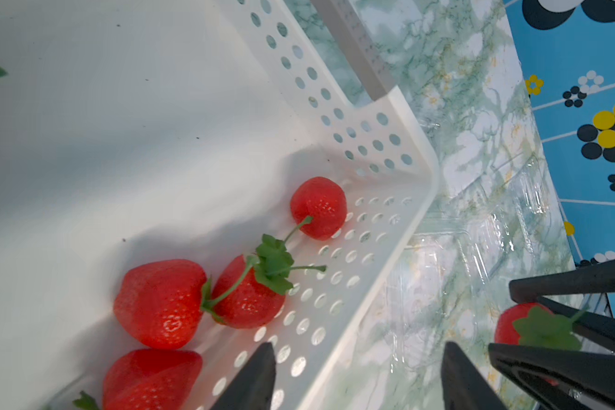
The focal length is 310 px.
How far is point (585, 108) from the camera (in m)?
0.51
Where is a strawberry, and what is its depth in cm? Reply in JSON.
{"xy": [157, 310], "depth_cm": 14.8}
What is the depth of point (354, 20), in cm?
16.8
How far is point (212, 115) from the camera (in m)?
0.20
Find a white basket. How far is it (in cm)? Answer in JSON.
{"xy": [145, 141], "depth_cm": 17.3}
